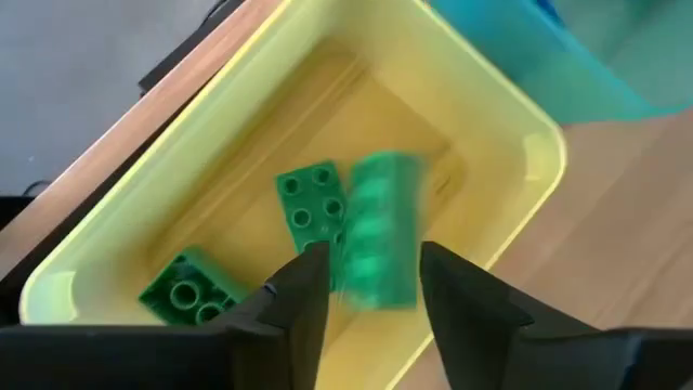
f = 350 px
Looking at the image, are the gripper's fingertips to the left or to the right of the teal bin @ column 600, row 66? Left
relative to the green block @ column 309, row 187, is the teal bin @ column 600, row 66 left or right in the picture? Right
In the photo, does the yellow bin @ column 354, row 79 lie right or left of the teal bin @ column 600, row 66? Left
